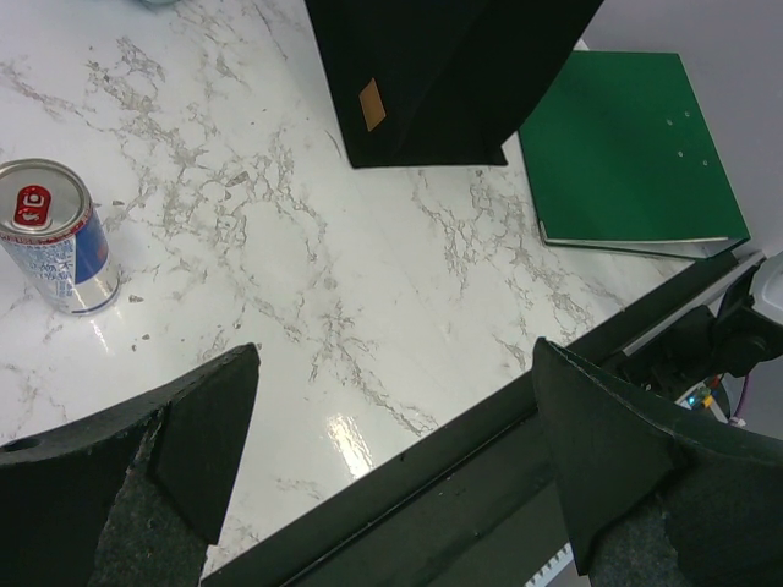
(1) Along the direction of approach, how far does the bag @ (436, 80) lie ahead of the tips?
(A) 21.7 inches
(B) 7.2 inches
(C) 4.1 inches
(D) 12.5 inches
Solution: D
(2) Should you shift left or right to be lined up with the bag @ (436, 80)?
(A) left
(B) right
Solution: B
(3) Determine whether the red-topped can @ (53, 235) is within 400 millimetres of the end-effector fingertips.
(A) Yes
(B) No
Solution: A
